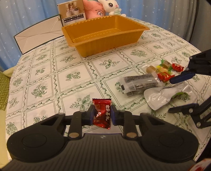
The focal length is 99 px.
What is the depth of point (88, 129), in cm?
15.1
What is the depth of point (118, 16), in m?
0.379
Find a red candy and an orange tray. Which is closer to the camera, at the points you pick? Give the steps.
Red candy: at (102, 113), depth ~ 14.3 cm
Orange tray: at (105, 35), depth ~ 23.7 cm
Comparison: 14.3 < 23.7
Answer: red candy
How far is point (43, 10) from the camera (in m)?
0.529
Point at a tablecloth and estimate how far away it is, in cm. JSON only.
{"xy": [73, 73], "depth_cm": 24.4}
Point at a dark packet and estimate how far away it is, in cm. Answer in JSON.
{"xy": [140, 83], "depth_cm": 17.9}
